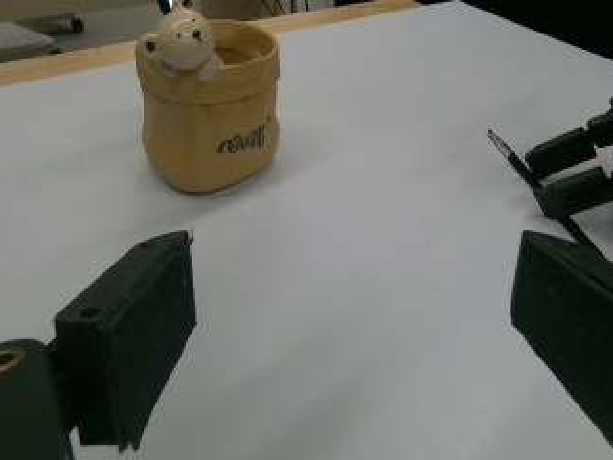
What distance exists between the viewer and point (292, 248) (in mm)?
231

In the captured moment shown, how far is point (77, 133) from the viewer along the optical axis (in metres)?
0.29

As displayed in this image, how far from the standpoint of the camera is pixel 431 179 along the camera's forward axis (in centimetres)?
28.8

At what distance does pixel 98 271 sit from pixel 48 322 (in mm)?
33

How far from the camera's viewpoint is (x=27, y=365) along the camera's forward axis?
6.1 centimetres

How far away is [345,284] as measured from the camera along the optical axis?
21.6 cm

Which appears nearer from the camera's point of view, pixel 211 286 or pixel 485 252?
pixel 211 286

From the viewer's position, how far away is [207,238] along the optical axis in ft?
0.76

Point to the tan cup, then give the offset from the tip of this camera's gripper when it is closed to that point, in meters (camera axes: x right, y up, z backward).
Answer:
(209, 106), offset (-0.062, 0.072, -0.105)

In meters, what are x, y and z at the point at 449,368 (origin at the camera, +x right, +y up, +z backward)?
(0.065, -0.063, -0.186)

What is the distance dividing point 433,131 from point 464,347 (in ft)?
0.65

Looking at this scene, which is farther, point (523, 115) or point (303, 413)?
point (523, 115)

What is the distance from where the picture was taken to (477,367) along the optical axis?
0.617ft

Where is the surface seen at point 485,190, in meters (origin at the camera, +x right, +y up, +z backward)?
(0.123, 0.027, -0.283)

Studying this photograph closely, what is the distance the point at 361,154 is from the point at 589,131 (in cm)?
15.3

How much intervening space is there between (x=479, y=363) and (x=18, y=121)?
0.34 metres

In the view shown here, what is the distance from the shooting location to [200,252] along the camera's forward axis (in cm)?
22.4

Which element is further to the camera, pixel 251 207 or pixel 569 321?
pixel 251 207
